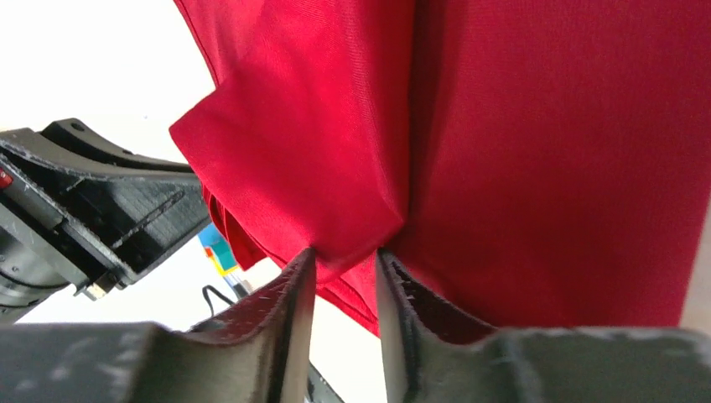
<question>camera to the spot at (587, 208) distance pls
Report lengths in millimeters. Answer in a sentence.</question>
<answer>Looking through the camera, the spot at (587, 208) is about 77 mm away.</answer>
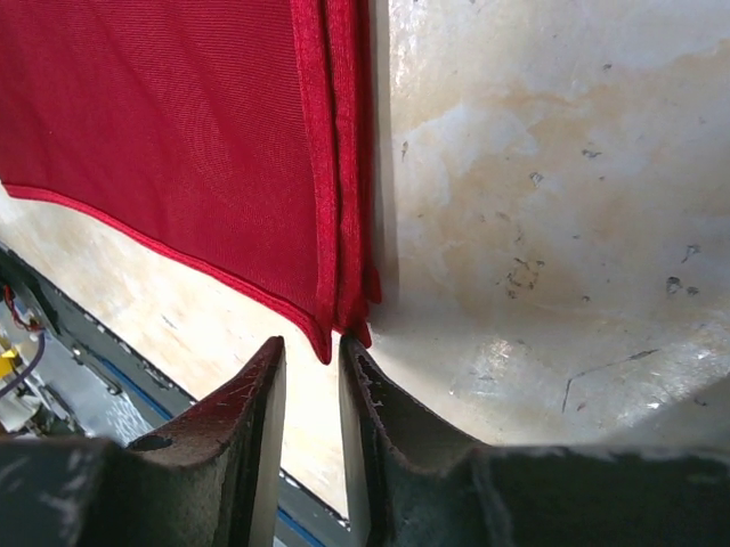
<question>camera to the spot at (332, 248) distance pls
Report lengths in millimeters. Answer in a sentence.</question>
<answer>Looking through the camera, the spot at (332, 248) is about 122 mm away.</answer>
